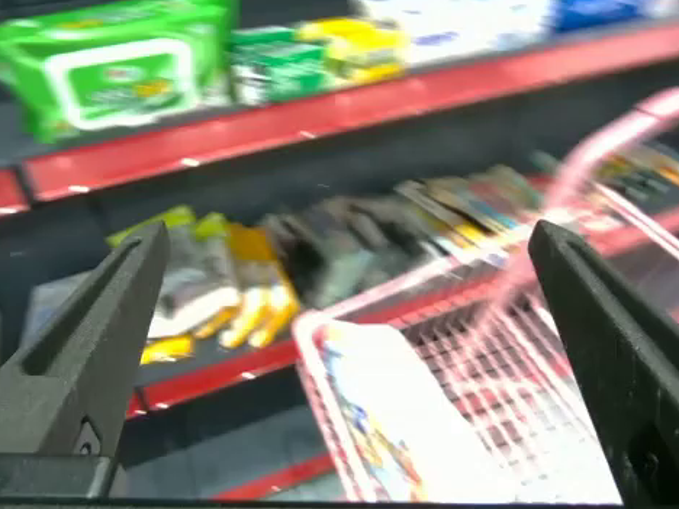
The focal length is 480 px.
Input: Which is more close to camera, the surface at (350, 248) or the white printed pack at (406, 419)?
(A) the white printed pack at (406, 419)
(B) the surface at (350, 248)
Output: (A) the white printed pack at (406, 419)
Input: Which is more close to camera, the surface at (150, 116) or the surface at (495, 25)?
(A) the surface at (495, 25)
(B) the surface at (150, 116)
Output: (B) the surface at (150, 116)
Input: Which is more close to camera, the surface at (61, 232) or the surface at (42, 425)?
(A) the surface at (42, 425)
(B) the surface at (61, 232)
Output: (A) the surface at (42, 425)
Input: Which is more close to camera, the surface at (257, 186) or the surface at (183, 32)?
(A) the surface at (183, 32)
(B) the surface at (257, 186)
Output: (A) the surface at (183, 32)
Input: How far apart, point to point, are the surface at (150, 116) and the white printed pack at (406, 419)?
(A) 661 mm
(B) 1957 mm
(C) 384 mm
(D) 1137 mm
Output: (C) 384 mm
